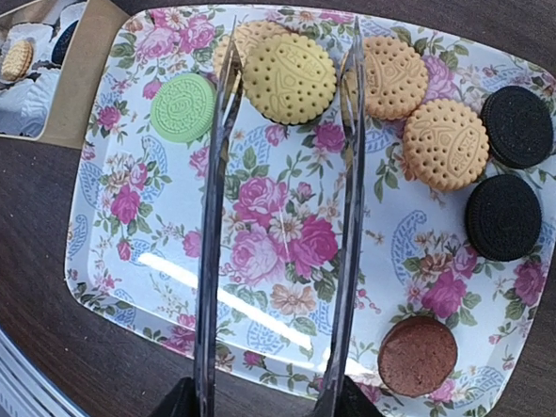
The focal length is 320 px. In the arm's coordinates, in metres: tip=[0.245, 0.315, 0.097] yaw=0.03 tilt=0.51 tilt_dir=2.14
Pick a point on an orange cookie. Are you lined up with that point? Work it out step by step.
Orange cookie: pixel (17, 58)
Spot straight below the gripper: (305, 321)
Error right in the image ~ -0.266 m
Error up in the image ~ 0.222 m
Image right, in the arm's axes = (cos(yaw), sin(yaw)) = (cos(0.03), sin(0.03)) = (1.000, 0.030)
Image up, in the arm's axes = (-sin(yaw), cos(yaw)) = (-0.030, 1.000)
Move = error right * image right + error up * image up = -0.266 * (1.000, 0.030) + 0.222 * (-0.030, 1.000) = (-0.273, 0.214) m
Goal = tip + move = (0.245, 0.315) + (-0.273, 0.214) = (-0.028, 0.529) m
Length of the move = sqrt((-0.273)**2 + 0.214**2) = 0.347 m
Lined up (within 0.02 m)? 0.347 >= 0.02, so no
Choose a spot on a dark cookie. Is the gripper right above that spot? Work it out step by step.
Dark cookie: pixel (64, 40)
Spot straight below the gripper: (305, 321)
Error right in the image ~ -0.185 m
Error up in the image ~ 0.210 m
Image right, in the arm's axes = (cos(yaw), sin(yaw)) = (cos(0.03), sin(0.03)) = (1.000, 0.030)
Image up, in the arm's axes = (-sin(yaw), cos(yaw)) = (-0.030, 1.000)
Move = error right * image right + error up * image up = -0.185 * (1.000, 0.030) + 0.210 * (-0.030, 1.000) = (-0.191, 0.204) m
Goal = tip + move = (0.245, 0.315) + (-0.191, 0.204) = (0.054, 0.519) m
Length of the move = sqrt((-0.191)**2 + 0.204**2) = 0.279 m
Lined up (within 0.02 m)? 0.279 >= 0.02, so no
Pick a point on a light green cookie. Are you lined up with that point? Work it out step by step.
Light green cookie: pixel (184, 107)
Spot straight below the gripper: (305, 321)
Error right in the image ~ -0.067 m
Error up in the image ~ 0.124 m
Image right, in the arm's axes = (cos(yaw), sin(yaw)) = (cos(0.03), sin(0.03)) = (1.000, 0.030)
Image up, in the arm's axes = (-sin(yaw), cos(yaw)) = (-0.030, 1.000)
Move = error right * image right + error up * image up = -0.067 * (1.000, 0.030) + 0.124 * (-0.030, 1.000) = (-0.071, 0.122) m
Goal = tip + move = (0.245, 0.315) + (-0.071, 0.122) = (0.174, 0.437) m
Length of the move = sqrt((-0.071)**2 + 0.122**2) = 0.141 m
Lined up (within 0.02 m)? 0.141 >= 0.02, so no
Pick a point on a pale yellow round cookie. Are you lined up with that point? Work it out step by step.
Pale yellow round cookie: pixel (289, 77)
Spot straight below the gripper: (305, 321)
Error right in the image ~ -0.001 m
Error up in the image ~ 0.128 m
Image right, in the arm's axes = (cos(yaw), sin(yaw)) = (cos(0.03), sin(0.03)) = (1.000, 0.030)
Image up, in the arm's axes = (-sin(yaw), cos(yaw)) = (-0.030, 1.000)
Move = error right * image right + error up * image up = -0.001 * (1.000, 0.030) + 0.128 * (-0.030, 1.000) = (-0.005, 0.128) m
Goal = tip + move = (0.245, 0.315) + (-0.005, 0.128) = (0.240, 0.443) m
Length of the move = sqrt((-0.005)**2 + 0.128**2) = 0.128 m
Lined up (within 0.02 m)? 0.128 >= 0.02, so no
